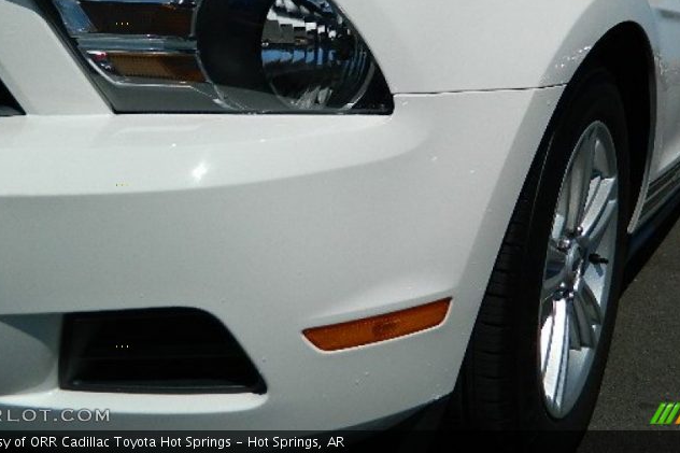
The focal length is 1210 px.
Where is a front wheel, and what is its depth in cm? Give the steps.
Location: (555, 275)
Endpoints: (513, 430), (607, 72)
Apparent size = sqrt((607 - 513)^2 + (430 - 72)^2) = 370 px
Actual size: about 66.1 cm
Distance from the camera = focal length * actual size / apparent size = 1210 * 66.1 / 370 = 216.2 cm
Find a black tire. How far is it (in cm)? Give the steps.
Location: (520, 284)
Endpoints: (504, 439), (597, 68)
Apparent size = sqrt((597 - 504)^2 + (439 - 68)^2) = 382 px
Actual size: about 62.6 cm
Distance from the camera = focal length * actual size / apparent size = 1210 * 62.6 / 382 = 198.3 cm
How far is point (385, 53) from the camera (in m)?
1.796
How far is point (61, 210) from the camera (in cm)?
167.4
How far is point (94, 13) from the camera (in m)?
1.819
